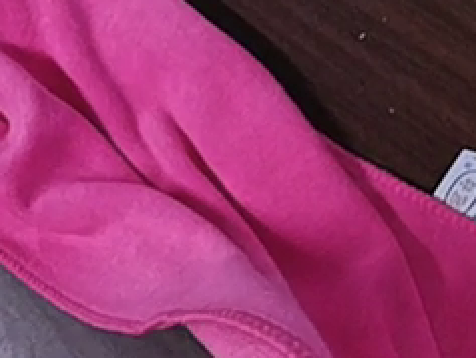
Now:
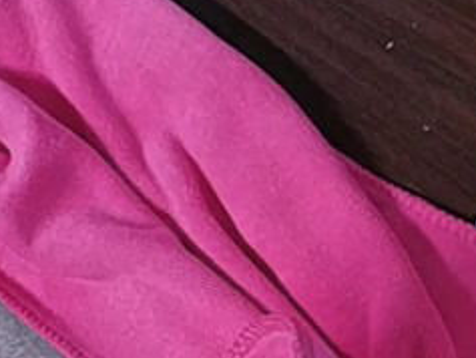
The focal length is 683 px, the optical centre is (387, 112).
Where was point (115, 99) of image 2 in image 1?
[113, 74]
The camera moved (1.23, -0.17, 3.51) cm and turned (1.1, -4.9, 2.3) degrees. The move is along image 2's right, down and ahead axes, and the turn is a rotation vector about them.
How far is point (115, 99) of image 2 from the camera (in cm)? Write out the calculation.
Match in image 1: (113, 74)
Lens distortion: too large to triangulate
Estimated depth ≈ 25.7 cm
